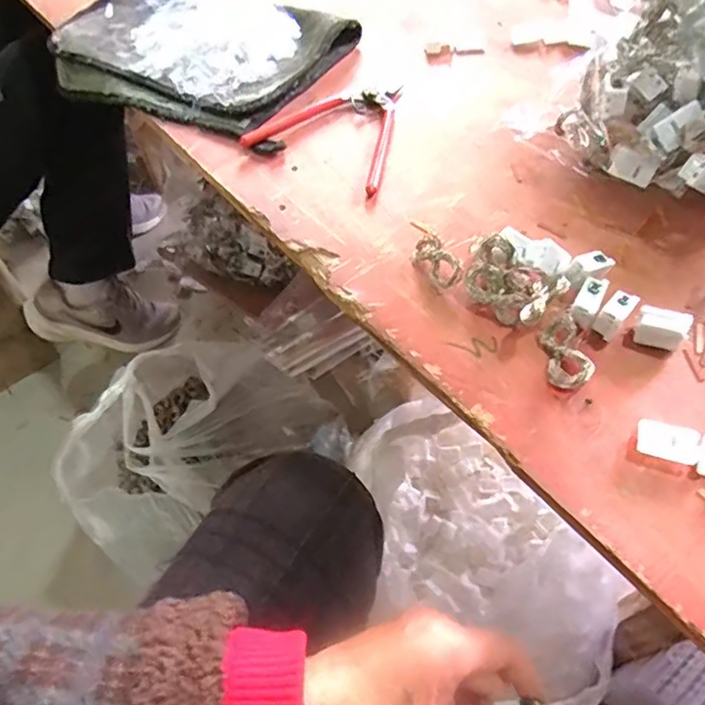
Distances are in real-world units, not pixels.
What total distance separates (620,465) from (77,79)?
1.938ft

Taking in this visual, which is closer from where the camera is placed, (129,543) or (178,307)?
(129,543)

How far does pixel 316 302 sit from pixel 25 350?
592mm

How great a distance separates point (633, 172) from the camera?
378 millimetres

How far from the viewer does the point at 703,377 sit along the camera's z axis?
32.1 cm

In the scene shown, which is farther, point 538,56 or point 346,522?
point 538,56

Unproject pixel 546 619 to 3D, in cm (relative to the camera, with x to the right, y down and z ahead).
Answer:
(21.2, 29.1, 62.2)

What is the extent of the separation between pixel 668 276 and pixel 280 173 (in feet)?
0.946

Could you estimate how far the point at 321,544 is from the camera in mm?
355

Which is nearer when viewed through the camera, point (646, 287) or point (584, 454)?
point (584, 454)

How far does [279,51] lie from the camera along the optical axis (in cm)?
53.8

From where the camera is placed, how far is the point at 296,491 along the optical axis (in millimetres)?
368

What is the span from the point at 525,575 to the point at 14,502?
2.801 ft

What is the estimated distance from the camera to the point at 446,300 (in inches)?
14.35

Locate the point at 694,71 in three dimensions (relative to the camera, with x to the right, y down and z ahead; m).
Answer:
(0.210, -0.173, 0.350)

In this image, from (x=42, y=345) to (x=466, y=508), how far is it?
2.514 ft

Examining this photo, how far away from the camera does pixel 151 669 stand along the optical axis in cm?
26.3

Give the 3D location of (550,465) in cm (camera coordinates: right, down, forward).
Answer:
(10.3, 5.9, 29.6)

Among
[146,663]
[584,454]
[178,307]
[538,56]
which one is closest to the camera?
[146,663]

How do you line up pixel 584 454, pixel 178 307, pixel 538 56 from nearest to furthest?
pixel 584 454, pixel 538 56, pixel 178 307

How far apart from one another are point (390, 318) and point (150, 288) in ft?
2.908

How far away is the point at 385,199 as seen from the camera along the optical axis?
0.425m

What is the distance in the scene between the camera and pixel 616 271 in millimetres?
367
